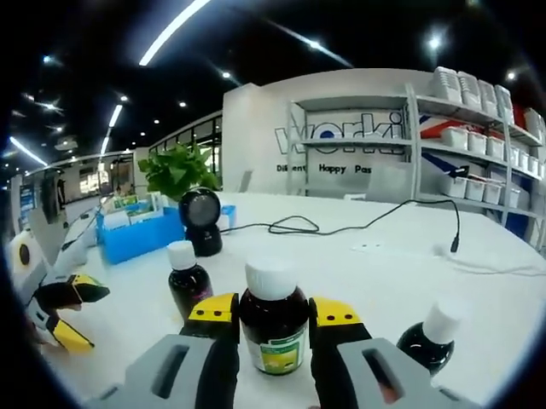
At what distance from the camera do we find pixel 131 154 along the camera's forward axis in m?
4.763

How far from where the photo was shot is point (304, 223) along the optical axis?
0.537m

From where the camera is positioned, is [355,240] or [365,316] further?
[355,240]

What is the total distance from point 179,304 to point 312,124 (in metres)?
2.796

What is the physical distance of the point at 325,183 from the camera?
8.561 ft

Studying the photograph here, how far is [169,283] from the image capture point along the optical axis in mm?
151

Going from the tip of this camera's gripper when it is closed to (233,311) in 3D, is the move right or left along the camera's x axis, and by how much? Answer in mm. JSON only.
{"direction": "left", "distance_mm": 36}

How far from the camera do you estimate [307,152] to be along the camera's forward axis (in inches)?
102.86

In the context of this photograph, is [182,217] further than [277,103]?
No

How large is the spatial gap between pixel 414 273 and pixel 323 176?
2.476m

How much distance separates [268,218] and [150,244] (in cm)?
37.8

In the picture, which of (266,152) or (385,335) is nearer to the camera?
(385,335)

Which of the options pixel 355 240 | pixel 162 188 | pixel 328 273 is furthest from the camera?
pixel 162 188

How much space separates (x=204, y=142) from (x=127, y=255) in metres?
4.668

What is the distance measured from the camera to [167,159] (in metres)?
0.599

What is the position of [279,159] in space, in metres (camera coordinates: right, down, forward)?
(-0.011, -0.838, 2.904)

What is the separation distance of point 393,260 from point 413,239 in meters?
0.141

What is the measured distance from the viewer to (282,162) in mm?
2888

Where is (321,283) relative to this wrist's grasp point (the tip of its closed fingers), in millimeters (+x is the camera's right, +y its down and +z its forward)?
(50, 54, 123)

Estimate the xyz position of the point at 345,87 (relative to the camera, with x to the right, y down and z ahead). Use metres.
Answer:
(0.974, -1.826, 2.091)

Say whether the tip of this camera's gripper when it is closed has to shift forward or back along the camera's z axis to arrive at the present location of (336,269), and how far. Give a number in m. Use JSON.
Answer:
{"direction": "forward", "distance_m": 0.158}

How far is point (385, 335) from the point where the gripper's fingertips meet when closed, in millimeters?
130

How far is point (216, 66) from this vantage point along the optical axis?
218.7cm

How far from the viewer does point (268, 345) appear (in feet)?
0.293

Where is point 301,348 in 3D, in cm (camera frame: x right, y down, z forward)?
(1.5, 9.9, 10.0)

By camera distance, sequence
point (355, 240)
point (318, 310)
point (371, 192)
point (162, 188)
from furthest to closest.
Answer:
point (371, 192)
point (162, 188)
point (355, 240)
point (318, 310)

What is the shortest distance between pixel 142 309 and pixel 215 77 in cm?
367.8
